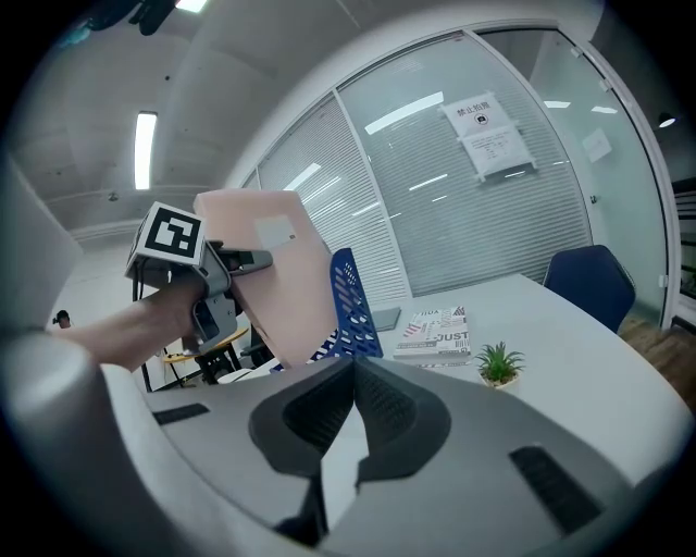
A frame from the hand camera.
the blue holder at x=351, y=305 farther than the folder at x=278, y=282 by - 4.2 inches
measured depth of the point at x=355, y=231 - 40.3 inches
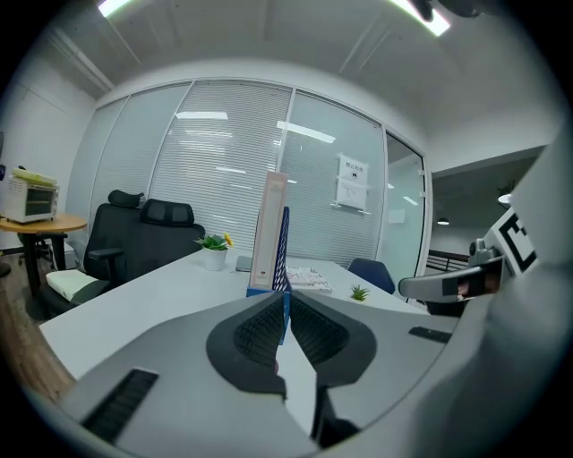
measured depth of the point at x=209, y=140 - 36.5 inches
